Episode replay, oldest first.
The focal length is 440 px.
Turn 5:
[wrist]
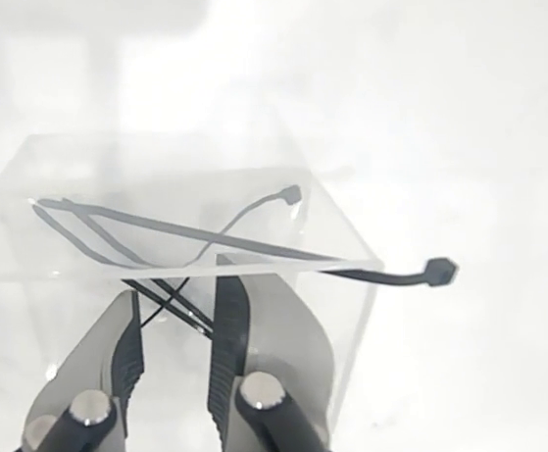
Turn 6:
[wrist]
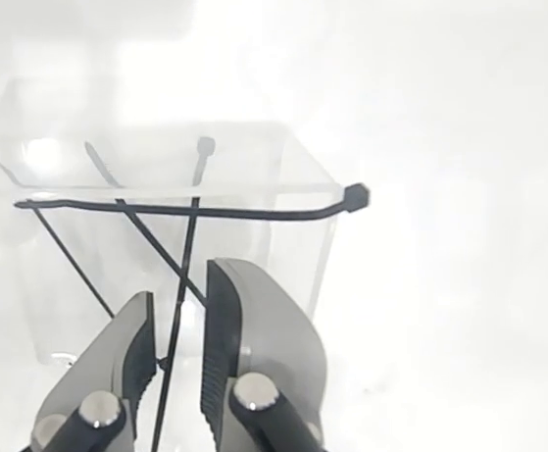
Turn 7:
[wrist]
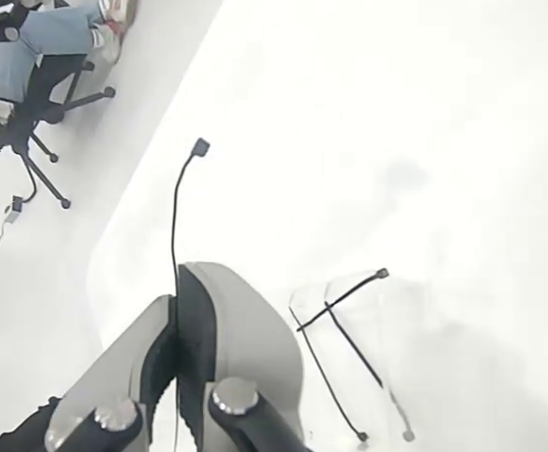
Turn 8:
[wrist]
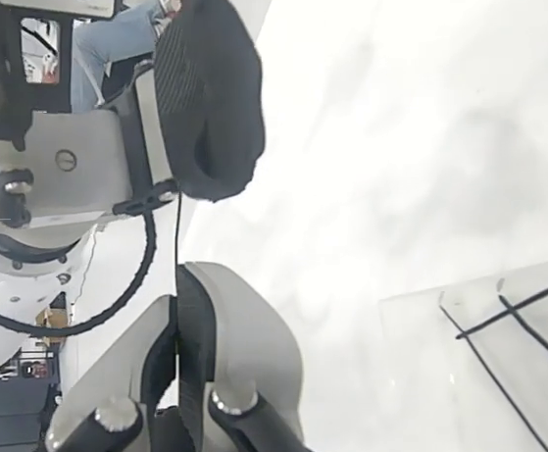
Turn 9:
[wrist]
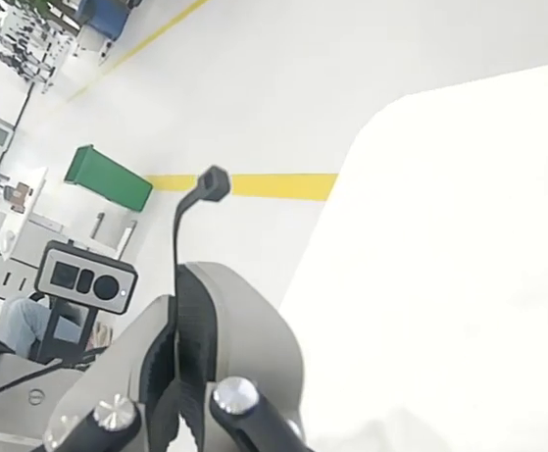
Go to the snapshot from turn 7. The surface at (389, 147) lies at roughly 299 millimetres from the camera.
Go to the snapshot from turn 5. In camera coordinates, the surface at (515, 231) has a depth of 148 millimetres.
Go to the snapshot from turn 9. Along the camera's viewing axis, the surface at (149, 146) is 3017 millimetres out.
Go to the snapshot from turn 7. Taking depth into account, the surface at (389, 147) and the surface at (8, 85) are 2266 millimetres apart.
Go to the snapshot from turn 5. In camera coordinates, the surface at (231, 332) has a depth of 102 millimetres.
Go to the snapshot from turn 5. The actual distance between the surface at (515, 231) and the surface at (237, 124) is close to 89 millimetres.
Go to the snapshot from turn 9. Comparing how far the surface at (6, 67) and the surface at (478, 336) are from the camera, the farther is the surface at (6, 67).
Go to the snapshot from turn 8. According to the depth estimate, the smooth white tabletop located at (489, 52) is 256 millimetres from the camera.
